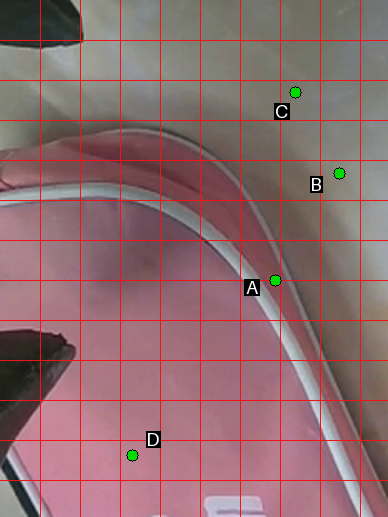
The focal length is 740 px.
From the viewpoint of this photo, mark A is 157 millimeters away.
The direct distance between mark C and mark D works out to 97 millimeters.
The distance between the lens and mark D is 186 millimeters.
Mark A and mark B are 26 millimeters apart.
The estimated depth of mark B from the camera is 148 millimeters.
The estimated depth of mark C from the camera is 141 millimeters.
